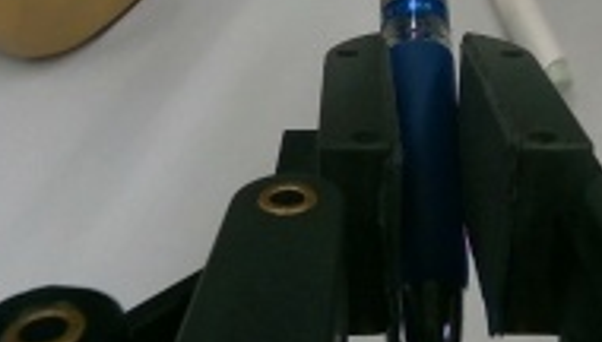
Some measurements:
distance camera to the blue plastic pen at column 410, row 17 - 103 mm
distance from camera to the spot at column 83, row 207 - 207 mm
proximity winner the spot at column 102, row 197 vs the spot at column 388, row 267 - The spot at column 388, row 267
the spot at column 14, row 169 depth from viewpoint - 215 mm
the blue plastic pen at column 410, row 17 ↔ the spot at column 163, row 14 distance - 156 mm
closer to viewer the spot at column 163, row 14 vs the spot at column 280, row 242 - The spot at column 280, row 242
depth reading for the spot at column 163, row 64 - 231 mm
